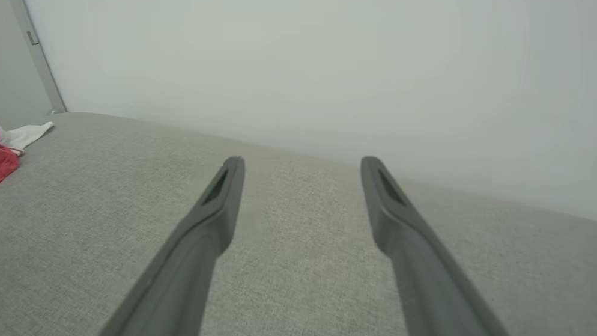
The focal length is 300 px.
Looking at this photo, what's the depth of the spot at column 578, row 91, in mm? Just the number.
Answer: 433
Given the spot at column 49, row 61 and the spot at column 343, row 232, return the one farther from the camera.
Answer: spot at column 49, row 61
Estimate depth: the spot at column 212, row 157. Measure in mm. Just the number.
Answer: 440
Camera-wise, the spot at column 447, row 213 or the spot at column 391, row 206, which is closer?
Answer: spot at column 391, row 206
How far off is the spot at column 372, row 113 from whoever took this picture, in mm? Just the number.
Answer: 561
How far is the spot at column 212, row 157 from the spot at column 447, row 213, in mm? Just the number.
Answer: 328
